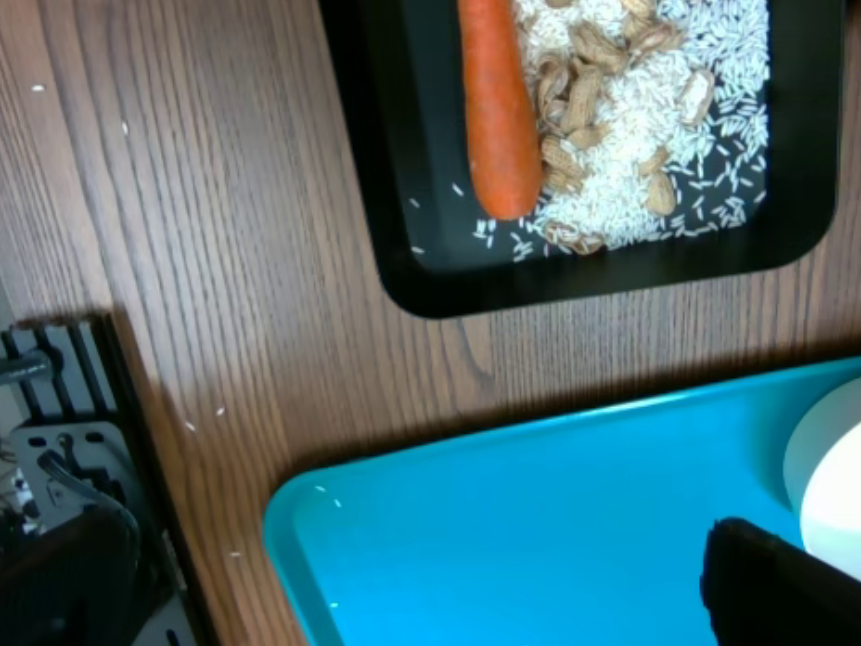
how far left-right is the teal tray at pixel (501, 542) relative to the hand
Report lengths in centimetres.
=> About 4.9 centimetres right, I think.
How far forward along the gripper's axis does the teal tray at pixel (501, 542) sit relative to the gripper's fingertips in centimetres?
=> 19.1 centimetres.
